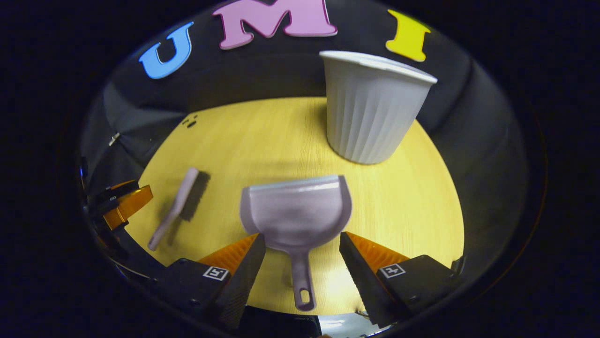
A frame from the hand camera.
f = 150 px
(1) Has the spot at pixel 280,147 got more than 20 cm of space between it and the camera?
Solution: Yep
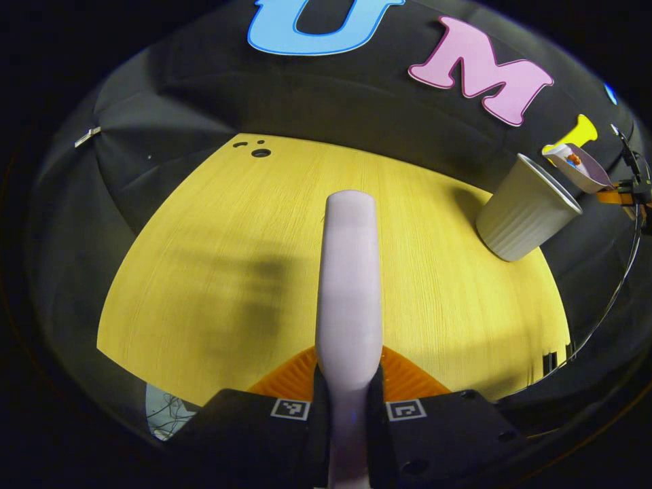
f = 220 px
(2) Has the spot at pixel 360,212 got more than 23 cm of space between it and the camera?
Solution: Nope
